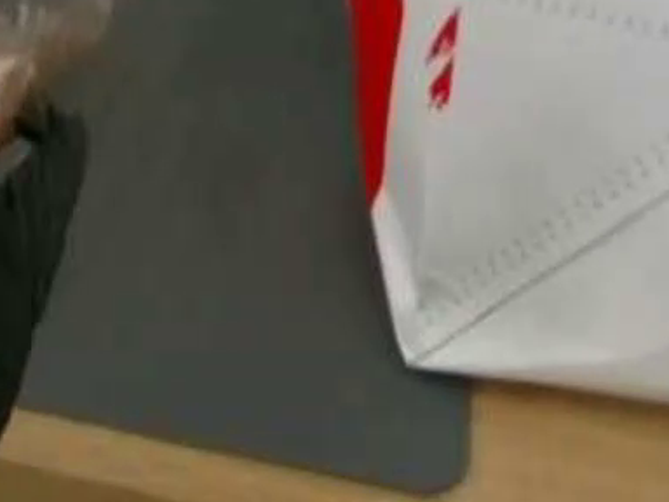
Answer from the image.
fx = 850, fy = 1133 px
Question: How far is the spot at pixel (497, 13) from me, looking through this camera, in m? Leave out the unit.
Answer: 0.231

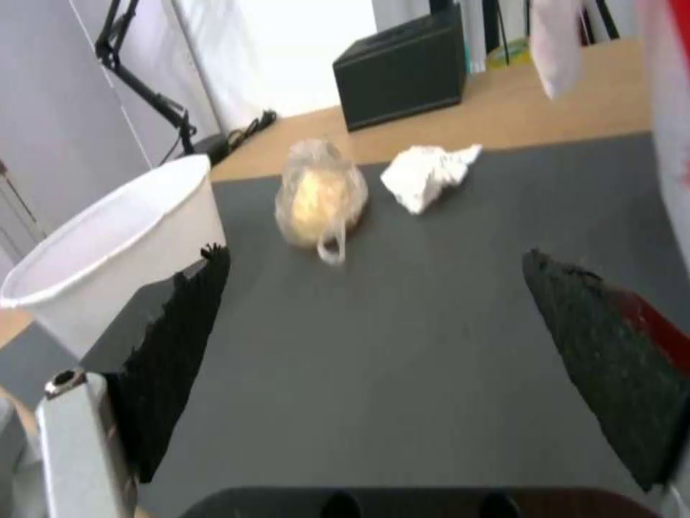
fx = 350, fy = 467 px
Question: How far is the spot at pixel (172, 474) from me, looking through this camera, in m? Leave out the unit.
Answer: 0.256

